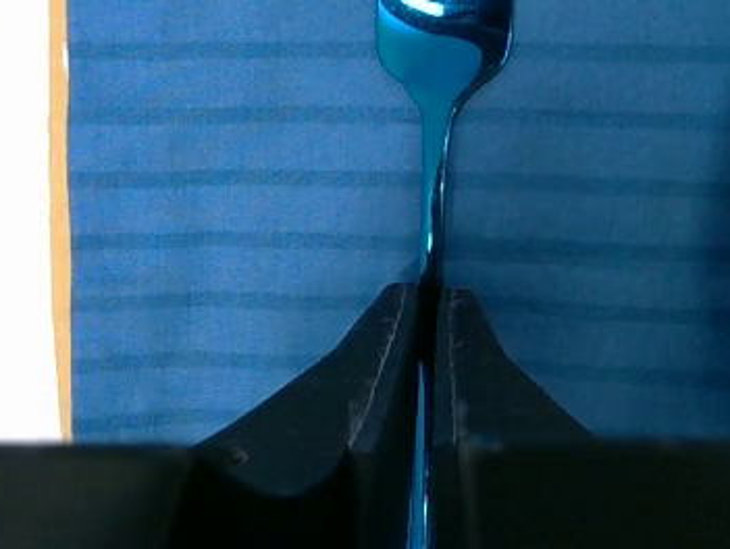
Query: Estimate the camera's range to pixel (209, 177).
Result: 15.2 cm.
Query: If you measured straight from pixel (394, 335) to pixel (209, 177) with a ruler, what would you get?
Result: 5.5 cm.
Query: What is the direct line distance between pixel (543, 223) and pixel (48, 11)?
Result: 10.0 cm.
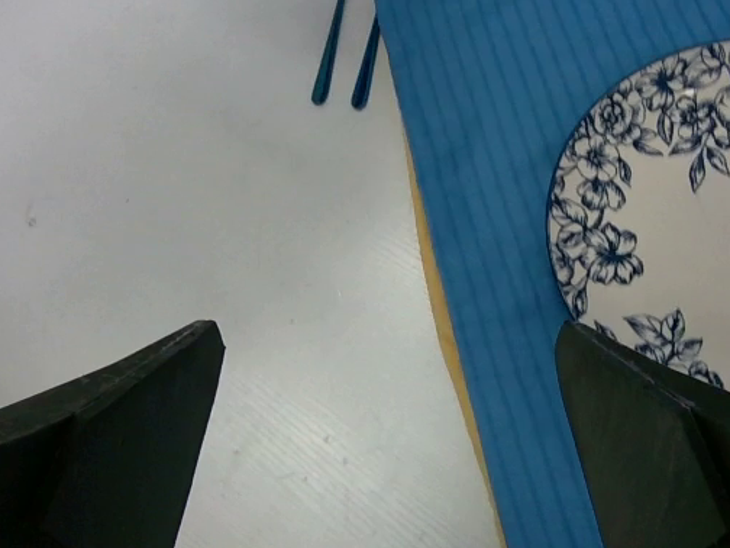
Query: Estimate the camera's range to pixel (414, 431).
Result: 33.9 cm.
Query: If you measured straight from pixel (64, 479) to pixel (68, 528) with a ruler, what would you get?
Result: 0.8 cm.
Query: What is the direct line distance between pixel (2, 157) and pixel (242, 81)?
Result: 21.5 cm.
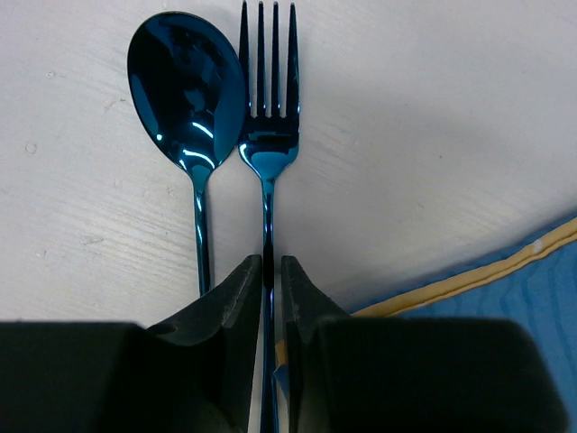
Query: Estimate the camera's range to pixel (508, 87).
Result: 13.8 cm.
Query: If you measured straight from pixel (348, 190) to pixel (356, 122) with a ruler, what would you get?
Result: 2.7 cm.
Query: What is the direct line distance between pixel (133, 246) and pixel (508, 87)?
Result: 16.5 cm.
